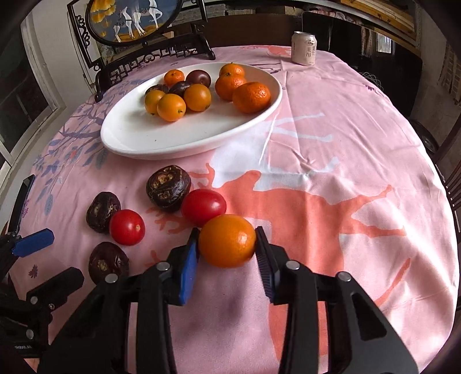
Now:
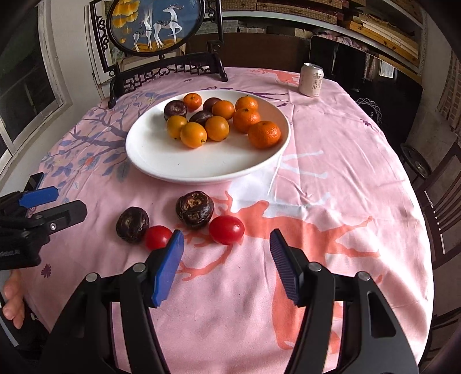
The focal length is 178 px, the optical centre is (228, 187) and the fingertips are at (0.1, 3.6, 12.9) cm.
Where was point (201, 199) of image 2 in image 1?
[173, 174]
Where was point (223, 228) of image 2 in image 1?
[198, 206]
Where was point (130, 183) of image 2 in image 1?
[107, 168]
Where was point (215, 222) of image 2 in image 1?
[189, 199]
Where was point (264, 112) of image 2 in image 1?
[252, 77]
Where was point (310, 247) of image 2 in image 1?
[317, 226]
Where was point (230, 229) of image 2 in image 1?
[208, 207]
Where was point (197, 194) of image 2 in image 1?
[170, 168]
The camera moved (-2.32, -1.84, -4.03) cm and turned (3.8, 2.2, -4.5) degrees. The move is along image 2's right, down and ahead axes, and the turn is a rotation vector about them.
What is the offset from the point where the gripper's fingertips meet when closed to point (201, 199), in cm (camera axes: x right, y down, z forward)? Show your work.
Match in image 1: (173, 174)
Lens distortion: small
With the camera's turn undone = (173, 174) rotated by (-3.8, -2.2, 4.5) degrees = (166, 181)
Disparity in x = 166 - 201 = -35 px
Pixels from centre = 166 - 228 = -62 px
Depth = (focal length * move right - pixels from centre * move ahead) / disparity = (178 * (-2.32) - (-62) * (-4.03)) / (-35) = (-412.96 - 249.86) / (-35) = -662.82 / (-35) = 18.9 cm
Right of the camera = (x - centre x) * depth / focal length = (201 - 228) * 18.9 / 178 = -2.9 cm
Down from the camera = (y - centre y) * depth / focal length = (199 - 187) * 18.9 / 178 = 1.3 cm
Offset = (right, down, depth) - fingertips = (-2.9, 1.3, 18.9) - (0.1, 3.6, 12.9) = (-3.0, -2.3, 6.0) cm
Between the fingers? no
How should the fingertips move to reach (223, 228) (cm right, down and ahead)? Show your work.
Match in image 1: (198, 206)
Lens distortion: small
With the camera's turn undone = (198, 206) rotated by (-3.8, -2.2, 4.5) degrees = (189, 215)
Disparity in x = 189 - 223 = -34 px
Pixels from centre = 189 - 228 = -39 px
Depth = (focal length * move right - pixels from centre * move ahead) / disparity = (178 * (-2.32) - (-39) * (-4.03)) / (-34) = (-412.96 - 157.17) / (-34) = -570.13 / (-34) = 16.8 cm
Right of the camera = (x - centre x) * depth / focal length = (223 - 228) * 16.8 / 178 = -0.5 cm
Down from the camera = (y - centre y) * depth / focal length = (228 - 187) * 16.8 / 178 = 3.9 cm
Offset = (right, down, depth) - fingertips = (-0.5, 3.9, 16.8) - (0.1, 3.6, 12.9) = (-0.6, 0.3, 3.9) cm
Between the fingers? no
